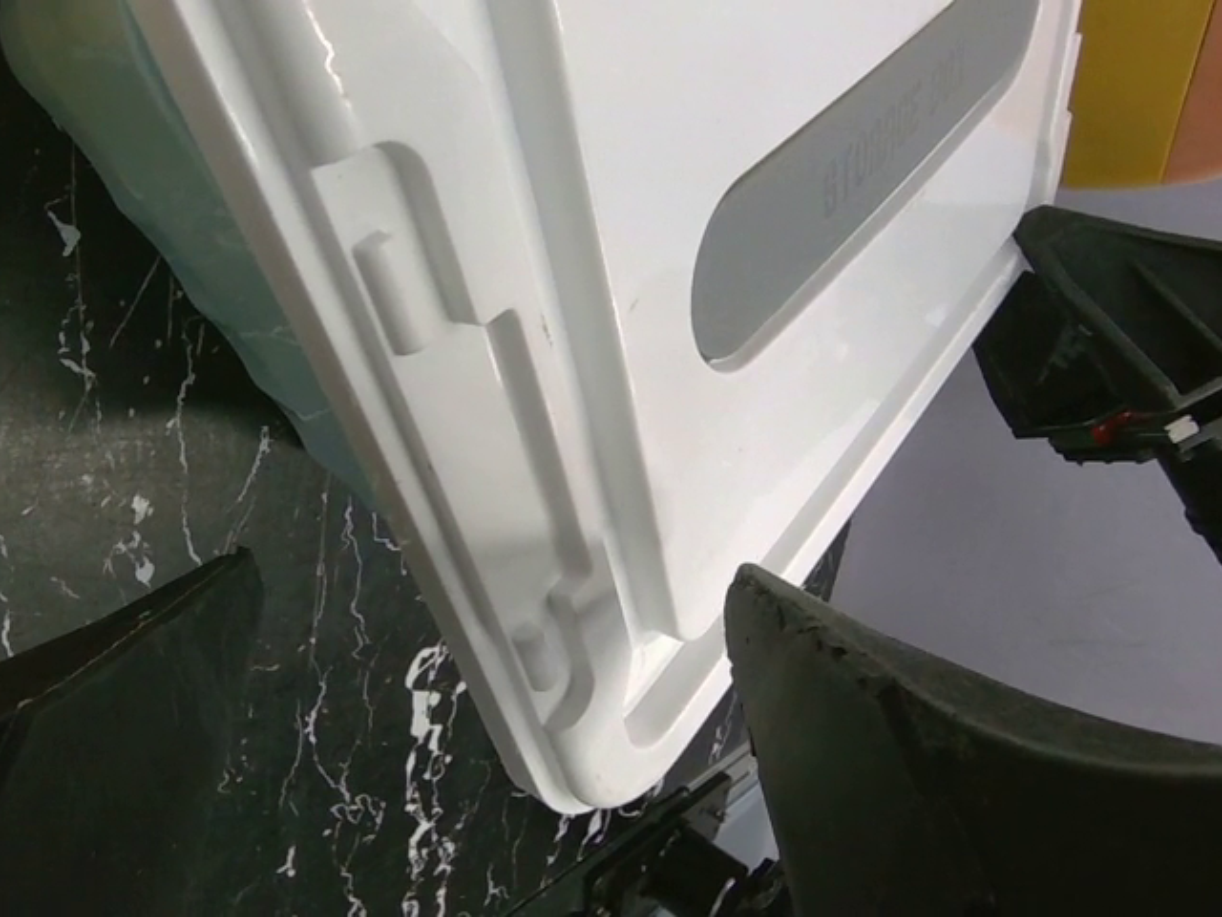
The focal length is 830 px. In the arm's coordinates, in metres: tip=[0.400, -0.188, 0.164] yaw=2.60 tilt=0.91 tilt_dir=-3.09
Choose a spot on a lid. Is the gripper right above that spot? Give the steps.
Lid: at (629, 230)
Going straight down, the gripper lands at: (485, 564)
Gap right in the picture ≈ 0.016 m
Gap up in the picture ≈ 0.059 m
Picture right, in the arm's axes = (cos(yaw), sin(yaw)) = (cos(2.60), sin(2.60)) = (-0.857, 0.516)
Picture up, in the arm's axes = (-sin(yaw), cos(yaw)) = (-0.516, -0.857)
Move = gap right × picture right + gap up × picture up = 0.016 × (-0.857, 0.516) + 0.059 × (-0.516, -0.857) = (-0.044, -0.042) m
New position = tip + move = (0.400, -0.188) + (-0.044, -0.042) = (0.356, -0.230) m
Distance to move = √((-0.044)² + (-0.042)²) = 0.061 m
Lined up (within 0.02 m)? 0.061 ≥ 0.02, so no
